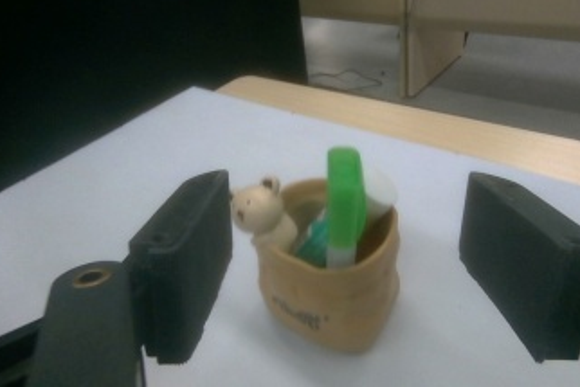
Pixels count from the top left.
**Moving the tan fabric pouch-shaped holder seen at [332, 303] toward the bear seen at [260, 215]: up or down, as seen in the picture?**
Up

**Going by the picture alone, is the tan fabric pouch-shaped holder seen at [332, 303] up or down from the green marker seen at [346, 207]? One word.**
Down

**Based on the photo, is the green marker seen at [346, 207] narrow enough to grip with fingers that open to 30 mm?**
Yep

